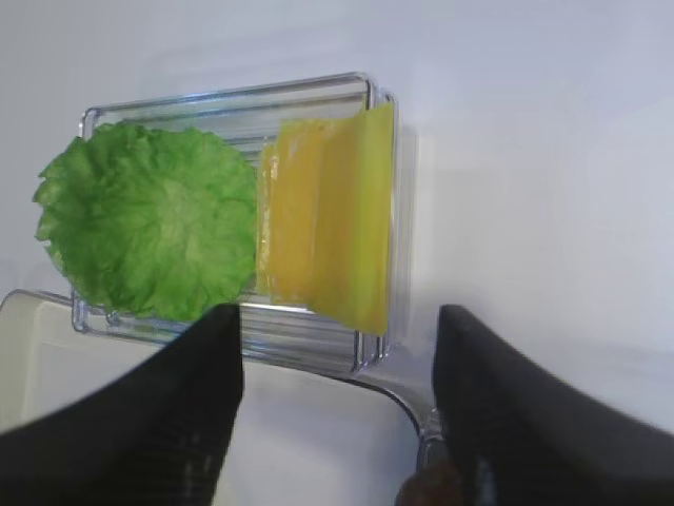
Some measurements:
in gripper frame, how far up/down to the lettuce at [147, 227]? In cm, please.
down by 4.6
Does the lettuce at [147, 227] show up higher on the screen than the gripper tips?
yes
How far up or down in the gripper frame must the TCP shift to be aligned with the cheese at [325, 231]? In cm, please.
down by 2.5
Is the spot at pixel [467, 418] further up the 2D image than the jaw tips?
no
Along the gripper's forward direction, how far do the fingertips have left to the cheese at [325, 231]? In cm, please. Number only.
13.8
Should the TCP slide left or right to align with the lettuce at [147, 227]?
left
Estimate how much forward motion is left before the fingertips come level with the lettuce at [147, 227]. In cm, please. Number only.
20.1
